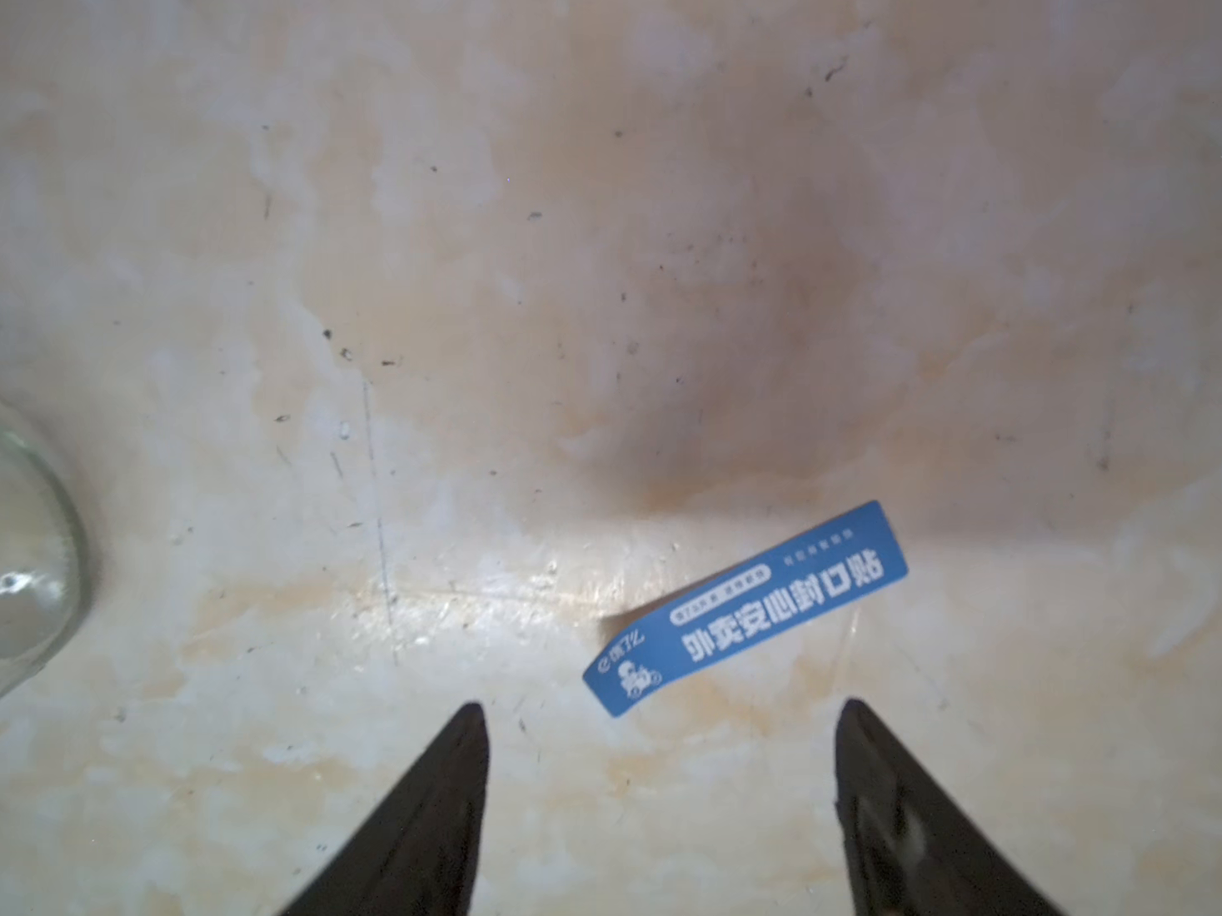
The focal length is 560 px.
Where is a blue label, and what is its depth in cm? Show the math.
Position in the image: (841, 560)
Opposite edges: (587, 684), (893, 535)
Span in pixels = √((893 − 587)² + (684 − 535)²) = 340 px
True span ≈ 8.2 cm
Depth = focal length × true span ÷ span in pixels = 560 × 8.2 ÷ 340 = 13.5 cm
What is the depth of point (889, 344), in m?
0.123
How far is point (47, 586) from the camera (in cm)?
14.6
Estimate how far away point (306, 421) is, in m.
0.133
